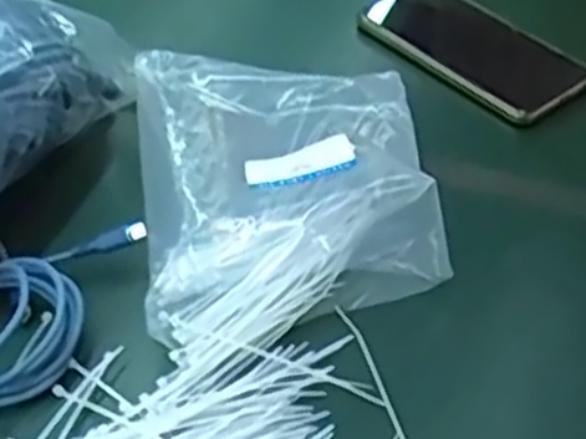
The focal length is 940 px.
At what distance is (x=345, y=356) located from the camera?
0.469m

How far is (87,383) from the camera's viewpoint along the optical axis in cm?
46.2

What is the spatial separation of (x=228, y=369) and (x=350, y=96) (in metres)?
0.230

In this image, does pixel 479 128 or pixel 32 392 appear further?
pixel 479 128

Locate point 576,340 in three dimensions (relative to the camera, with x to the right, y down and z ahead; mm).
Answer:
(147, 63, 477)

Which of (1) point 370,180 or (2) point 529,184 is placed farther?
(2) point 529,184

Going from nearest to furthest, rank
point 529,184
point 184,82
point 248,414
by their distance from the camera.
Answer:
1. point 248,414
2. point 529,184
3. point 184,82

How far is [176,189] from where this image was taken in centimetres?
51.4

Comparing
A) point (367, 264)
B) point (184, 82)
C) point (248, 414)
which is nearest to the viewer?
point (248, 414)

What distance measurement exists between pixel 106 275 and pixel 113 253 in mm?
14

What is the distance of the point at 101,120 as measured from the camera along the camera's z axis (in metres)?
0.614

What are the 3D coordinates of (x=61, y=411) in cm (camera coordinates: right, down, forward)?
(-10.9, 9.0, 45.1)

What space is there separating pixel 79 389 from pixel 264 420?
93mm

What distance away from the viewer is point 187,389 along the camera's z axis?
45.0cm

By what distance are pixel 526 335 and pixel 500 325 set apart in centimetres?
1.4

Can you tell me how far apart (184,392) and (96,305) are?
0.074 m

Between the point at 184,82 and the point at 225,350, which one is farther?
the point at 184,82

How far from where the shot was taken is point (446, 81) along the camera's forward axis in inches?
24.51

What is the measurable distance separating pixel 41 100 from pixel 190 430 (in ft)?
0.666

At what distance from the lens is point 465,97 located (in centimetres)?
61.1

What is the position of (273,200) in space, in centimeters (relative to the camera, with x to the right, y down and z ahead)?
(-1.0, -1.0, 49.7)

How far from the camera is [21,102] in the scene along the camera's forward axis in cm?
50.1

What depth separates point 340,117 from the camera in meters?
0.594
